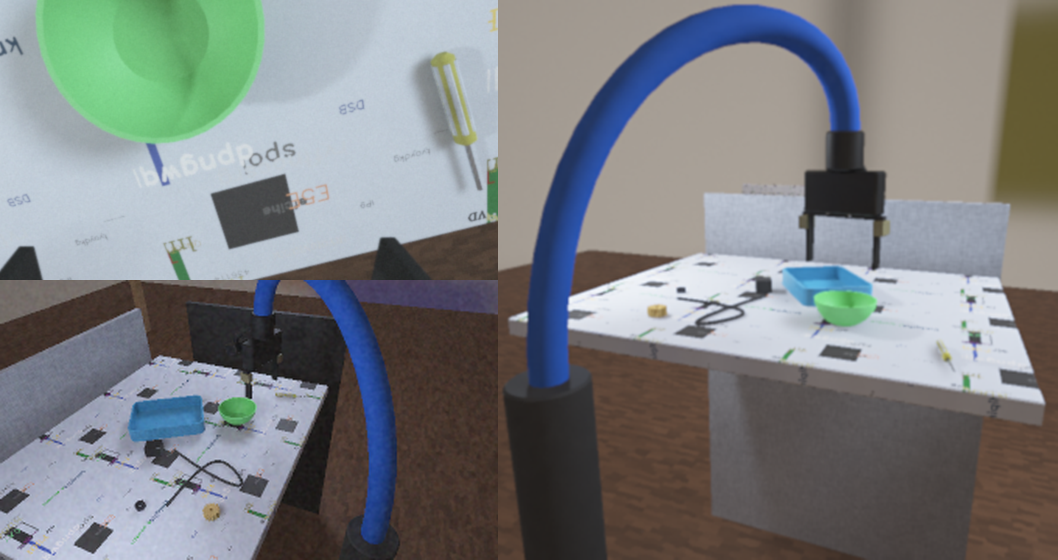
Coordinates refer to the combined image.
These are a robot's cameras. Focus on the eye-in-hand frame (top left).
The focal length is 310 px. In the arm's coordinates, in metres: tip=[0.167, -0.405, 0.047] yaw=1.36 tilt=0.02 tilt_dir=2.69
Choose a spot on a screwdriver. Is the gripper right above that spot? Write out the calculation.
Screwdriver: at (456, 105)
Spot straight below the gripper: (204, 138)
Gap right in the picture ~ 0.150 m
Gap up in the picture ~ 0.021 m
Picture right, in the arm's axes = (cos(yaw), sin(yaw)) = (cos(1.36), sin(1.36)) = (0.209, 0.978)
Picture up, in the arm's axes = (-sin(yaw), cos(yaw)) = (-0.978, 0.209)
Move = gap right * picture right + gap up * picture up = 0.150 * (0.209, 0.978) + 0.021 * (-0.978, 0.209) = (0.011, 0.151) m
Goal = tip + move = (0.167, -0.405) + (0.011, 0.151) = (0.178, -0.254) m
Length of the move = sqrt(0.011**2 + 0.151**2) = 0.151 m
Lined up (within 0.02 m)? 0.151 >= 0.02, so no
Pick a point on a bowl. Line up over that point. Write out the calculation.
Bowl: at (150, 23)
Spot straight below the gripper: (204, 138)
Gap right in the picture ~ -0.029 m
Gap up in the picture ~ 0.072 m
Picture right, in the arm's axes = (cos(yaw), sin(yaw)) = (cos(1.36), sin(1.36)) = (0.209, 0.978)
Picture up, in the arm's axes = (-sin(yaw), cos(yaw)) = (-0.978, 0.209)
Move = gap right * picture right + gap up * picture up = -0.029 * (0.209, 0.978) + 0.072 * (-0.978, 0.209) = (-0.076, -0.013) m
Goal = tip + move = (0.167, -0.405) + (-0.076, -0.013) = (0.091, -0.418) m
Length of the move = sqrt((-0.076)**2 + (-0.013)**2) = 0.077 m
Lined up before moving (within 0.02 m)? 0.077 >= 0.02, so no
